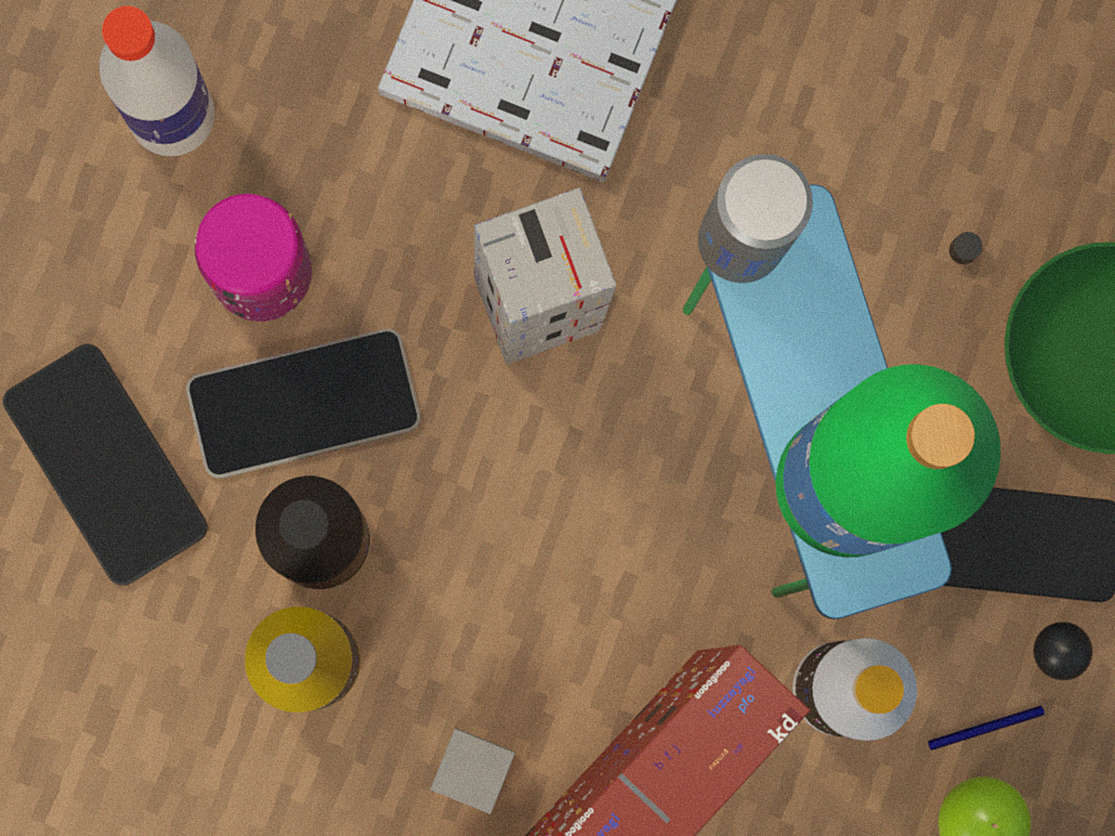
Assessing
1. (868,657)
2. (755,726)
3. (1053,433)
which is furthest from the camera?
(1053,433)

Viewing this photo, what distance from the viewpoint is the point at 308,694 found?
1.589 meters

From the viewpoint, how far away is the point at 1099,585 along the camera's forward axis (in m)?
1.769

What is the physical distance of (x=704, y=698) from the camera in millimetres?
1473

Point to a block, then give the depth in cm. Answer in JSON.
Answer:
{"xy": [473, 770], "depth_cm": 170.7}

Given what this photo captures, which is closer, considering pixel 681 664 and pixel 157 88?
pixel 157 88

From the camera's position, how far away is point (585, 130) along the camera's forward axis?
5.830 ft

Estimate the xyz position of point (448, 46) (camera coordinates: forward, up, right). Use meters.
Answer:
(1.780, 0.256, -0.075)

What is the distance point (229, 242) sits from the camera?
5.448 feet

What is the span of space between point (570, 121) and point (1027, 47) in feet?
1.075

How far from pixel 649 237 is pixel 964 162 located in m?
0.228

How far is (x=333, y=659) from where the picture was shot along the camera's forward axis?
5.221ft

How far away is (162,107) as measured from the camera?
164.7 centimetres

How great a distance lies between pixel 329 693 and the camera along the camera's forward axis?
5.255ft

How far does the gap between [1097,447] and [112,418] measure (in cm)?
67.0

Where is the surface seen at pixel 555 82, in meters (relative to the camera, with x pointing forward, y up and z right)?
(1.780, 0.232, -0.002)

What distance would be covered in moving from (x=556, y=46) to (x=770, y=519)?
358 millimetres

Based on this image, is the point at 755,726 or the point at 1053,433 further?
the point at 1053,433
